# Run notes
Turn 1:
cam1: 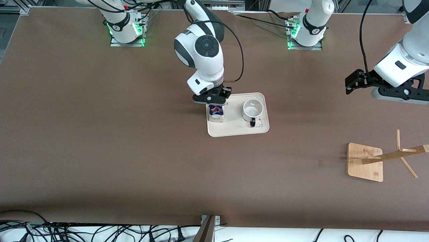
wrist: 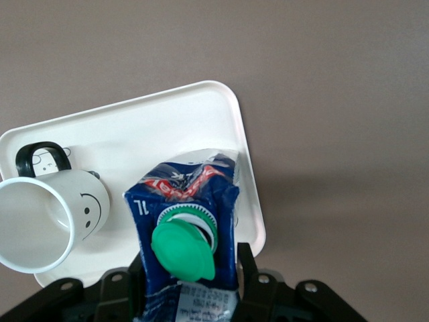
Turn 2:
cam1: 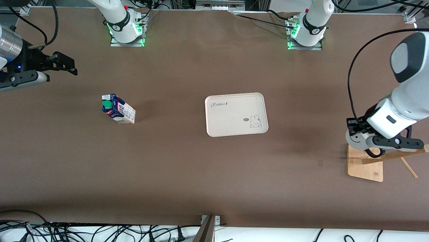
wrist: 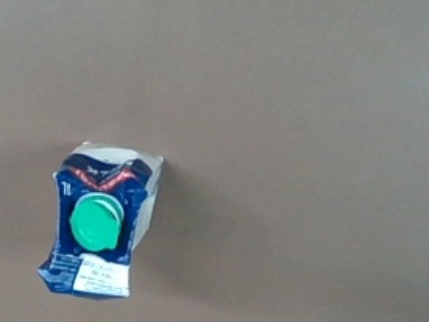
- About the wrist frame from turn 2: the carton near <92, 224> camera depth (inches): 14
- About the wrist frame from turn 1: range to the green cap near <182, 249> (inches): 5
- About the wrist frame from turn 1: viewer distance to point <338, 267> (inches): 13
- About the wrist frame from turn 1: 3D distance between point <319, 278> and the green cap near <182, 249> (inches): 11
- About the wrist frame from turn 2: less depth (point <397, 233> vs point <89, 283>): point <89, 283>
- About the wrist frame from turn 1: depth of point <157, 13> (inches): 12
